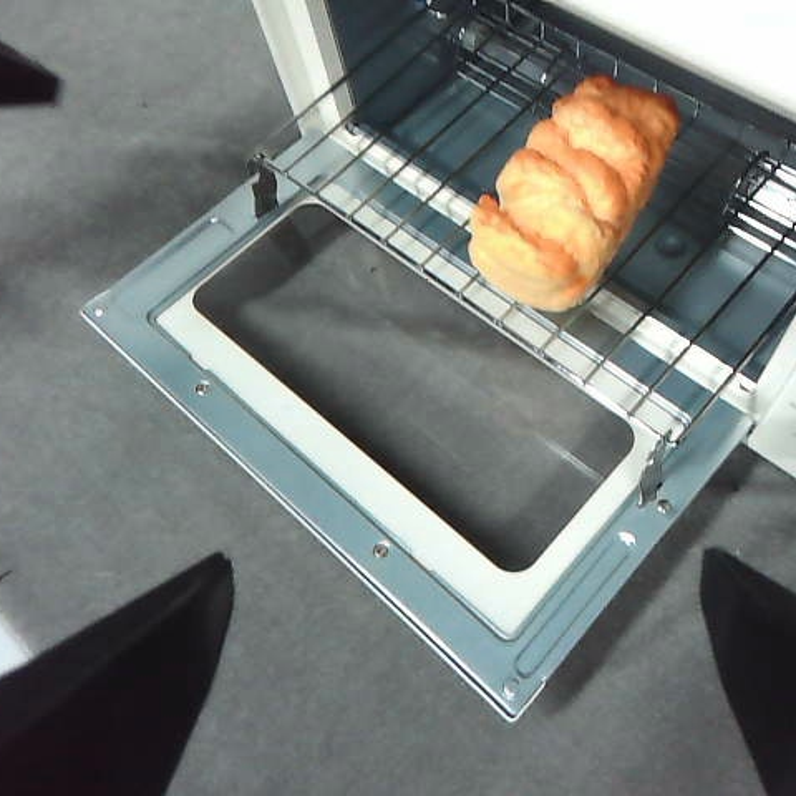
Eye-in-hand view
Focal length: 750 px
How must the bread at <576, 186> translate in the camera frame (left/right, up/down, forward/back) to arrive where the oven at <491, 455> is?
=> 3.2 cm left, 11.6 cm down and 7.3 cm forward
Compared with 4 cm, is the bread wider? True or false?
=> True
